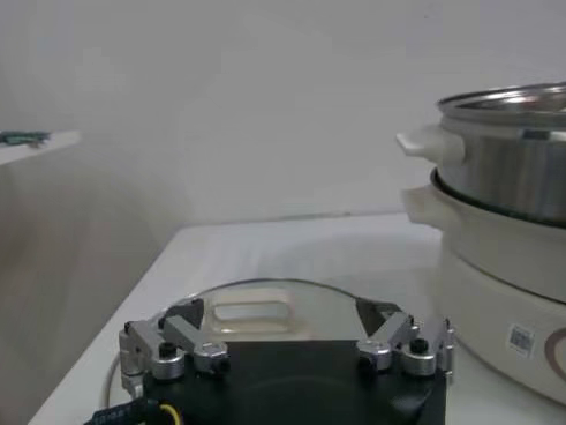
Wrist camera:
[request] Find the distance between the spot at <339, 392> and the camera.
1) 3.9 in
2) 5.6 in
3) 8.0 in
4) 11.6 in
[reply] 2
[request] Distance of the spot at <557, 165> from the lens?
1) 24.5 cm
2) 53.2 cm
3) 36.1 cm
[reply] 1
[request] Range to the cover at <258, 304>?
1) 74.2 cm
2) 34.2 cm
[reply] 2
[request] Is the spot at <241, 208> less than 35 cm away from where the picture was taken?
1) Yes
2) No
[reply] 2
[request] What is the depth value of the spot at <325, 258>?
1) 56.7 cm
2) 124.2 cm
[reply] 1
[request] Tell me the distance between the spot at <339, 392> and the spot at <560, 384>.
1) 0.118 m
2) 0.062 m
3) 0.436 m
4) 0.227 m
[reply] 4
